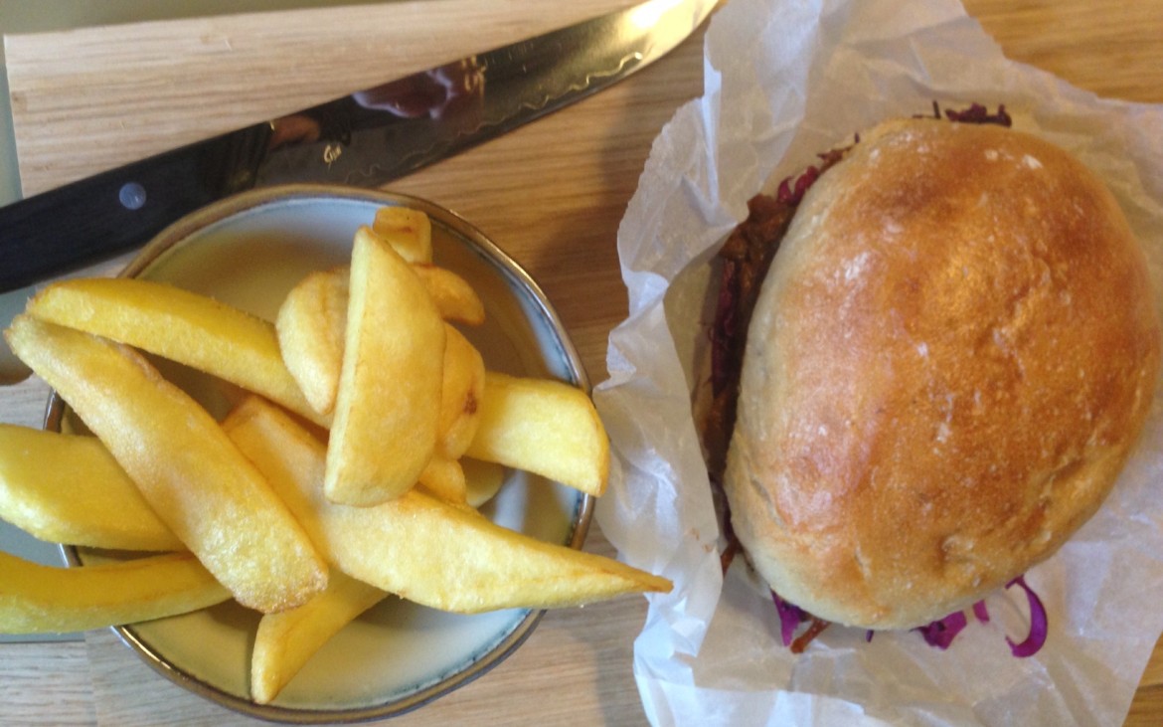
Estimate the distance from the camera to the blue rim of bowl. Answer in cm. Answer: approximately 21 centimeters
Identify the one closer to the camera: the spot at pixel (698, 217) or the spot at pixel (15, 454). Answer: the spot at pixel (15, 454)
is the camera less than 30 centimeters away from the thick cut french fry at (425, 534)
Reply YES or NO. Answer: YES
How far into the scene is the spot at pixel (635, 467), counting from the camera in cm? Answer: approximately 24 centimeters
How far is the spot at pixel (141, 510) from where the picture was taken in cm? Answer: approximately 19 centimeters
